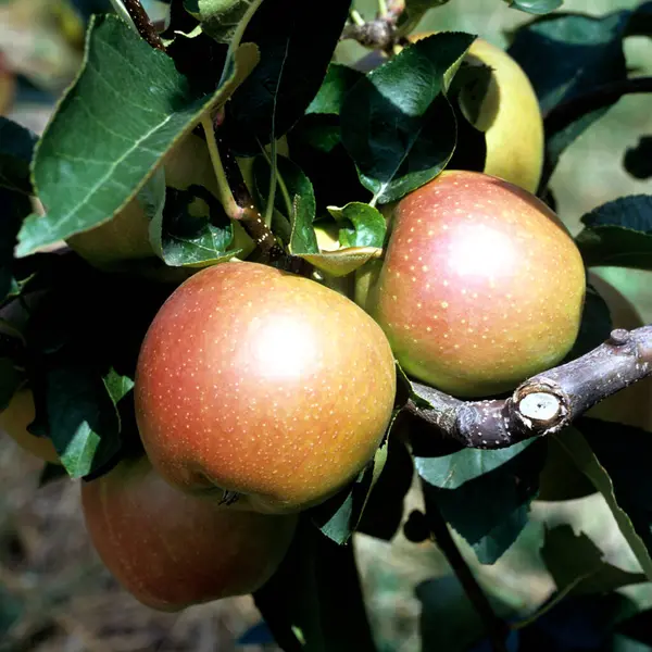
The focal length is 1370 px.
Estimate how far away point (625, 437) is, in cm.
52.0
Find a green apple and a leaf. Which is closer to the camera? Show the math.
Green apple: pixel (478, 284), depth ≈ 42.7 cm
Leaf: pixel (110, 141), depth ≈ 36.1 cm
Depths: 36.1 < 42.7
Closer: leaf
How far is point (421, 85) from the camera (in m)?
0.450
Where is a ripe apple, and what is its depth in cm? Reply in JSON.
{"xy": [263, 387], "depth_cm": 39.8}
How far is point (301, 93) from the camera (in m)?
0.432
